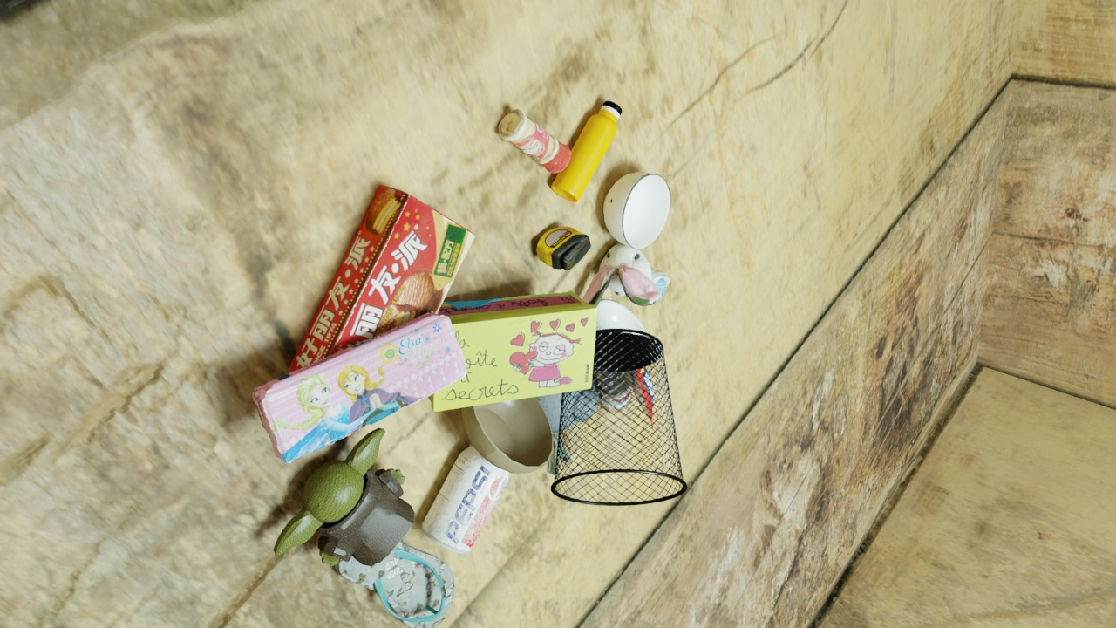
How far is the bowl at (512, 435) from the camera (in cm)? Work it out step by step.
Edge pixels: (466, 434), (552, 434)
Actual size ≈ 11.8 cm
Size in the image = 552 - 466 = 86 px
Focal length ≈ 800 px
Depth = focal length × actual size / size in the image = 800 × 11.8 / 86 = 109.8 cm
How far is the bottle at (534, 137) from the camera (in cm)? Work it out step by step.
Edge pixels: (501, 117), (568, 165)
Actual size ≈ 10.5 cm
Size in the image = √((568 - 501)² + (165 - 117)²) = 82 px
Depth = focal length × actual size / size in the image = 800 × 10.5 / 82 = 102.4 cm
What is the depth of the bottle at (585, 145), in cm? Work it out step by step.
Edge pixels: (615, 103), (561, 197)
Actual size ≈ 14.9 cm
Size in the image = √((615 - 561)² + (197 - 103)²) = 108 px
Depth = focal length × actual size / size in the image = 800 × 14.9 / 108 = 110.4 cm
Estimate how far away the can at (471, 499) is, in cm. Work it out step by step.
Edge pixels: (487, 460), (441, 545)
Actual size ≈ 13.5 cm
Size in the image = √((487 - 441)² + (545 - 460)²) = 97 px
Depth = focal length × actual size / size in the image = 800 × 13.5 / 97 = 111.3 cm
